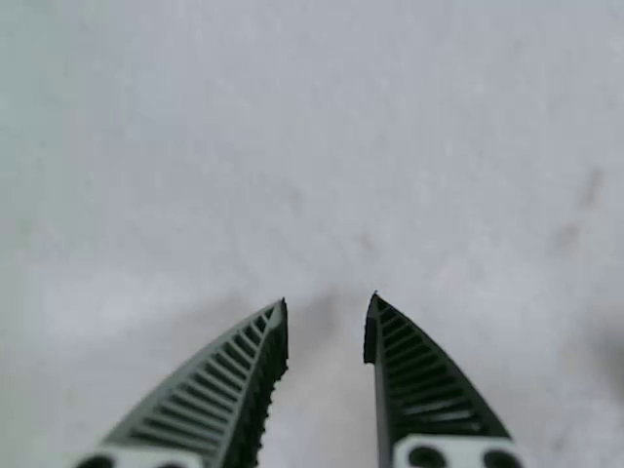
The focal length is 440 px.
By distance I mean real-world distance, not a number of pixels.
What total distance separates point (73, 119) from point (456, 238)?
4.68 inches

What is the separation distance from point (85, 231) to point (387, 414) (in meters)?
0.10

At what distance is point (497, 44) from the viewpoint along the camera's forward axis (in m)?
0.13

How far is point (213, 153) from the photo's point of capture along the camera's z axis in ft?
0.43

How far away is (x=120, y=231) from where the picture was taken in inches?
5.22

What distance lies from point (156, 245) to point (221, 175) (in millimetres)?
29

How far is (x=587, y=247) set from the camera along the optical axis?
0.453 feet

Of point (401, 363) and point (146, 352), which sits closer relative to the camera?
point (401, 363)

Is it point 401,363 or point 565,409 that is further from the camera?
point 565,409

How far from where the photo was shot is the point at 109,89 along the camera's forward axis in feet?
0.41

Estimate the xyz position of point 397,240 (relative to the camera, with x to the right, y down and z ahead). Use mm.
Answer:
(26, 2, 136)

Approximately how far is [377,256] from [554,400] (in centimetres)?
7.7

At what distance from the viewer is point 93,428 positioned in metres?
0.14

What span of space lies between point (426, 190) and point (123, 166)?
0.297ft

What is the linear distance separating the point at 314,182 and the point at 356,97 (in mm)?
28

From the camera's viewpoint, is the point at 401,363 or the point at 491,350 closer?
the point at 401,363

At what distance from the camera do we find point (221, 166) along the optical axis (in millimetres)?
131

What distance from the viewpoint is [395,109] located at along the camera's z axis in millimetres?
130

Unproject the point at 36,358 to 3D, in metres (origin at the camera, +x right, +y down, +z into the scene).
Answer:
(-0.086, 0.038, 0.138)

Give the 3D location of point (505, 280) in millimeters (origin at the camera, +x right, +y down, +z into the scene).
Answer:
(61, 14, 139)

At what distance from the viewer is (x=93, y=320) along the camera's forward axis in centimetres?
13.7
